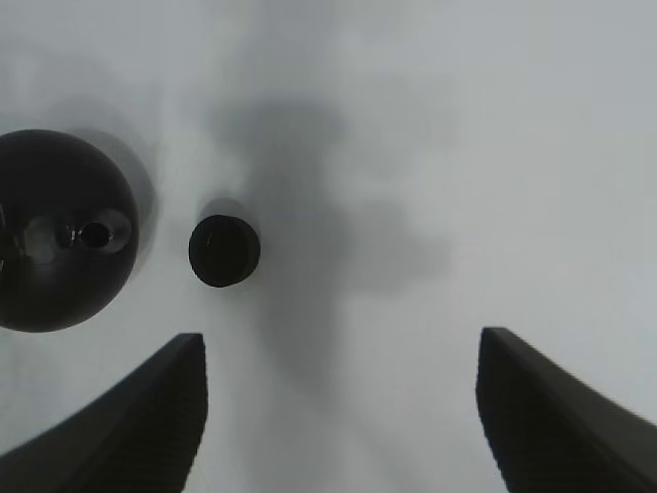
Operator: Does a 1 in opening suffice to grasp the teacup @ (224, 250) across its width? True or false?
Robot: False
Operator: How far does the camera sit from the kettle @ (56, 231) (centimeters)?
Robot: 29.3 cm
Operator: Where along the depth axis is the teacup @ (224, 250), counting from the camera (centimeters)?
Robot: 32.2 cm
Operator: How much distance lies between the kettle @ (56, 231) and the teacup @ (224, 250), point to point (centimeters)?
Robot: 9.3 cm
